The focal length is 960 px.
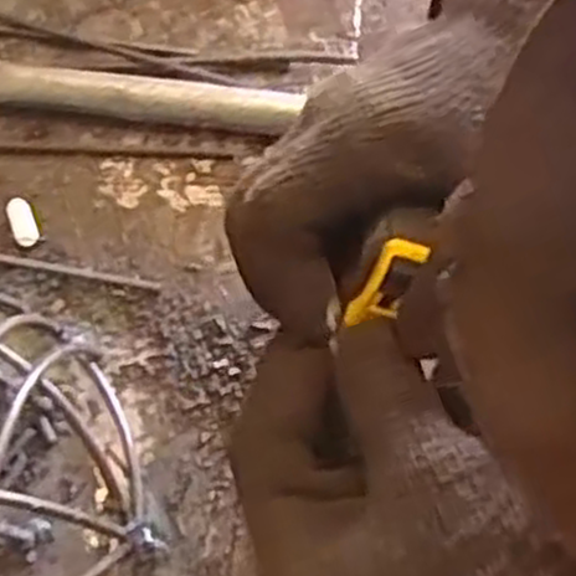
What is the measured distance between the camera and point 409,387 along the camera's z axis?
1.034 feet

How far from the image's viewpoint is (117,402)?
0.460m

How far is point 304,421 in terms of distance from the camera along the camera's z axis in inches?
13.24

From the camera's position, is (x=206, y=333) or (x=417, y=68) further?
(x=206, y=333)

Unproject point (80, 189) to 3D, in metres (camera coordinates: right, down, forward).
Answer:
(-0.111, -0.053, 0.508)

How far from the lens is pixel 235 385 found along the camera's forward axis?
460 mm

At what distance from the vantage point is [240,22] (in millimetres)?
551

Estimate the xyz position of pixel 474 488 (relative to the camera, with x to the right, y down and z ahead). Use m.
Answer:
(0.055, 0.059, 0.290)

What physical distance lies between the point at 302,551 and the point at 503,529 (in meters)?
0.062

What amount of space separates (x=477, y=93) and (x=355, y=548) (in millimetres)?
152

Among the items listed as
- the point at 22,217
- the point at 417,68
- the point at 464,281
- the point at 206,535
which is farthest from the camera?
the point at 22,217

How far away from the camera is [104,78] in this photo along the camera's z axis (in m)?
0.510

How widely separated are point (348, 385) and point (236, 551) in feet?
0.448

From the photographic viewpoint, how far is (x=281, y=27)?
1.798 feet

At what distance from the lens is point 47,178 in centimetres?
51.0

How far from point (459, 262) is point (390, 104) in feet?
0.262

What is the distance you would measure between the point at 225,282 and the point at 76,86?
5.42 inches

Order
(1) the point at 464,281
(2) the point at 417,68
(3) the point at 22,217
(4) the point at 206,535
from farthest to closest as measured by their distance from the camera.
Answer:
1. (3) the point at 22,217
2. (4) the point at 206,535
3. (2) the point at 417,68
4. (1) the point at 464,281

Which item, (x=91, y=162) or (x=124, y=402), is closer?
(x=124, y=402)

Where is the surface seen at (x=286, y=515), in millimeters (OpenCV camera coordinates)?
(-1, 72, 314)

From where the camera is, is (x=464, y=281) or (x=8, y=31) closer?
(x=464, y=281)

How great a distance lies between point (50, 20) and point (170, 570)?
31.7 centimetres

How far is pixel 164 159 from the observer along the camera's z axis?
0.512m
